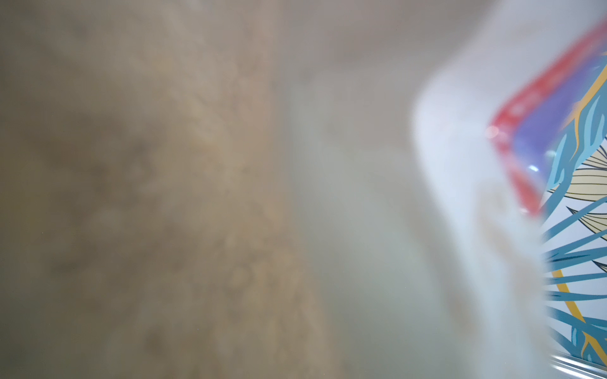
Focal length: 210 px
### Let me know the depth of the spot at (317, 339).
2.7 in

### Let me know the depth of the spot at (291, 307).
2.9 in

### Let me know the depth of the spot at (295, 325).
2.7 in

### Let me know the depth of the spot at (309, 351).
2.6 in

